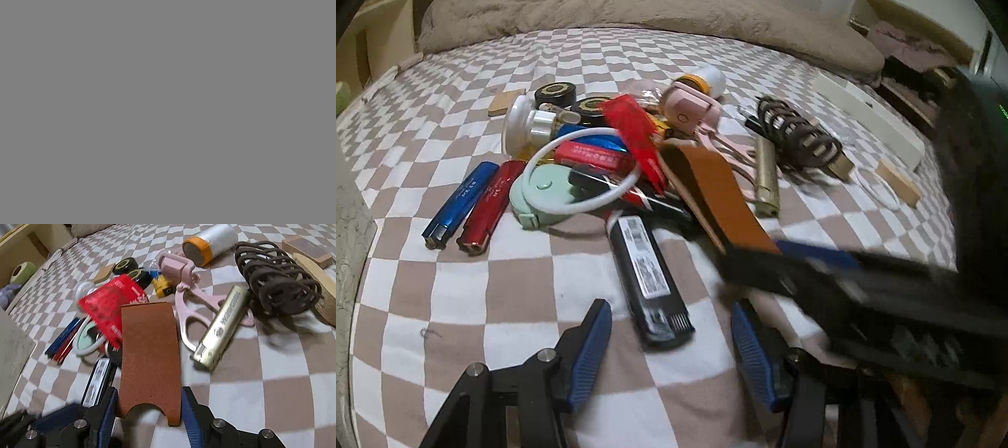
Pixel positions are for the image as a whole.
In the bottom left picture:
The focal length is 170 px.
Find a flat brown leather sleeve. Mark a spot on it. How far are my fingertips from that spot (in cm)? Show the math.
Where the fingertips would meet: pixel (150, 395), depth ≈ 12.9 cm
Flat brown leather sleeve: pixel (150, 360), depth ≈ 12.6 cm
Forward = object depth - fingertip depth = 12.6 - 12.9 = -0.3 cm
Right of the fingertips ≈ 0.0 cm
Down from the fingertips ≈ -2.8 cm
Distance = √(forward² + right² + down²) = √((-0.3)² + 0.0² + (-2.8)²) = 2.8 cm
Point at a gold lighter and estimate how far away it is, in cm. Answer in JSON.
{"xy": [223, 326], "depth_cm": 12.2}
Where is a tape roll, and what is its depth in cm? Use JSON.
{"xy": [125, 266], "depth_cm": 27.6}
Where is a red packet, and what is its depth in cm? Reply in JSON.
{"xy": [112, 302], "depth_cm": 15.9}
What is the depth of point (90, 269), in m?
0.405
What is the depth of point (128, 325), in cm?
13.7
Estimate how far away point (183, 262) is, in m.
0.157
